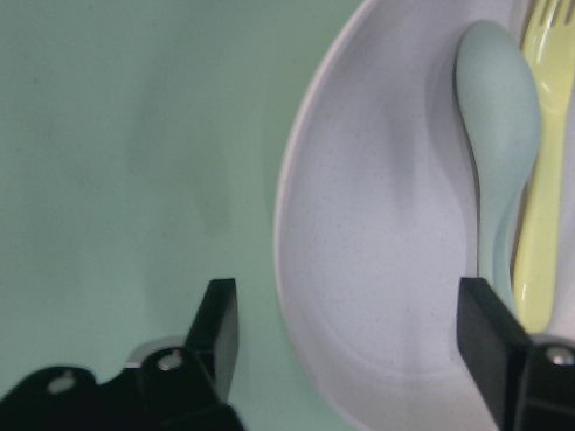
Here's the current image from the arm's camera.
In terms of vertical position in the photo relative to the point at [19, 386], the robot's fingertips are further up.
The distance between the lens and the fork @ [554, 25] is 0.203 meters.
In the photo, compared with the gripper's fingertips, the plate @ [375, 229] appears higher.
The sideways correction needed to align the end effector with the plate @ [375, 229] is 0.012 meters to the right.
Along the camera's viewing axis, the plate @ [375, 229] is 0.197 meters out.
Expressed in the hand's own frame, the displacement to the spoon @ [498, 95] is 0.052 meters to the right, 0.059 meters up and 0.042 meters forward.
